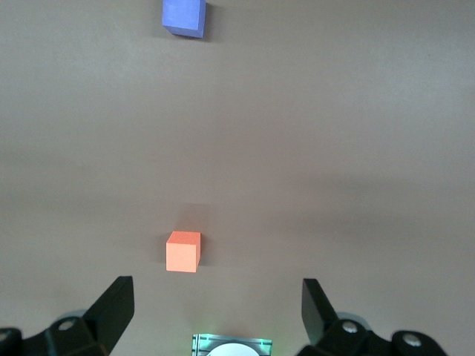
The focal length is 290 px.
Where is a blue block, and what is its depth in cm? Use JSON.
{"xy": [183, 15], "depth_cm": 46.3}
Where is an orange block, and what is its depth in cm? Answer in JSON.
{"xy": [183, 244], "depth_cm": 57.7}
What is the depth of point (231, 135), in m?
0.57
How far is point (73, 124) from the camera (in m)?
0.57
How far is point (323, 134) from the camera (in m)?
0.57
